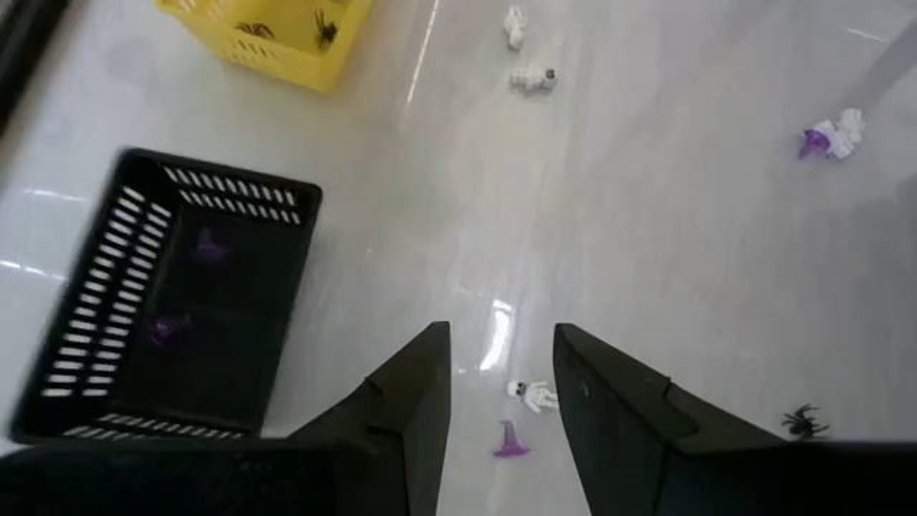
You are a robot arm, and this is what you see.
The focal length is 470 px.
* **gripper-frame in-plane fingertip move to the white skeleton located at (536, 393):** Right: 3.7 cm / down: 12.5 cm
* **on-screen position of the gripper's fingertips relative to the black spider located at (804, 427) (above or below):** Above
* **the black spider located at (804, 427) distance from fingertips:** 32.9 cm
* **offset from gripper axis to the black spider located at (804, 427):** Right: 23.0 cm / down: 16.4 cm
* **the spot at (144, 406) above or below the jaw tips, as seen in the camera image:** Below
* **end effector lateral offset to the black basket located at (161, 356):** Left: 19.0 cm
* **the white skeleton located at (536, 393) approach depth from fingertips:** 15.4 cm
